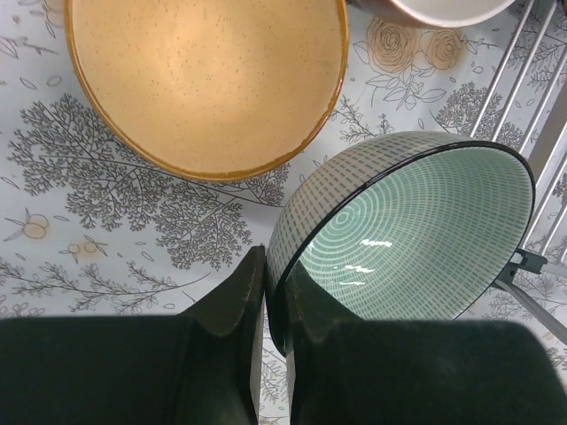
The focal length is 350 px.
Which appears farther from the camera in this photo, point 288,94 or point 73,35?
point 288,94

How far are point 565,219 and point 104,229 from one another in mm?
388

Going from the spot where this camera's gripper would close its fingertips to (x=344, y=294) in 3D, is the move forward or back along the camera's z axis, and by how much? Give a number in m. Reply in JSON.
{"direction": "forward", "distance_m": 0.026}

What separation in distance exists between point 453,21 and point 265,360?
24.7cm

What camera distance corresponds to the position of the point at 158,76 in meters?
0.177

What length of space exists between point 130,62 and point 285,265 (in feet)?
0.397

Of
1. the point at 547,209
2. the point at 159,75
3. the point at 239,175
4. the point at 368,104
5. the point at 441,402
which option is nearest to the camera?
the point at 441,402

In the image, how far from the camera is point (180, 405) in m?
0.037

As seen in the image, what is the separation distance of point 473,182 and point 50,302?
0.239m

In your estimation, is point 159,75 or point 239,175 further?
point 159,75

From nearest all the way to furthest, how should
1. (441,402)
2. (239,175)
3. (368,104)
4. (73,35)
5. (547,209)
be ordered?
(441,402), (73,35), (239,175), (368,104), (547,209)

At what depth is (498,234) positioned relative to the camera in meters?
0.148

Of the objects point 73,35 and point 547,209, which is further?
point 547,209

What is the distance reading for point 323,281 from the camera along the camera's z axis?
17.4cm

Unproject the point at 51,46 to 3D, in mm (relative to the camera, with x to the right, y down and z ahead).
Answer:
(-113, -85, 173)

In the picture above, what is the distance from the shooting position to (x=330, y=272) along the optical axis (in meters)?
0.176

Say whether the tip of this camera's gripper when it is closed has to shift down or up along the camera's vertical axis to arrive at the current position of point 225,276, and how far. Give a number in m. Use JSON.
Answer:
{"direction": "down", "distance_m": 0.024}

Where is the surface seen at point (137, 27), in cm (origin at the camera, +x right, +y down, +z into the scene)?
(-6.5, -8.8, 16.0)

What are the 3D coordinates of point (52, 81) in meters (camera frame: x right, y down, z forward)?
(-0.116, -0.069, 0.177)

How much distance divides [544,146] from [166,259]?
216mm

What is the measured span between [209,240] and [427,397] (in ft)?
0.672

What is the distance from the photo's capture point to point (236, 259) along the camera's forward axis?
23.6 cm

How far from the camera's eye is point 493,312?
0.328 m

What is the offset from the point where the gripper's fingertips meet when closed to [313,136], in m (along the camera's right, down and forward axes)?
(0.018, -0.054, 0.009)

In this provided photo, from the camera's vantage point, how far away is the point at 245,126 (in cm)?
18.6

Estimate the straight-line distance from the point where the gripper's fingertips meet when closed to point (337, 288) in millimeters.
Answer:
46

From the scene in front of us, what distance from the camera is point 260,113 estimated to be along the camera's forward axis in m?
0.183
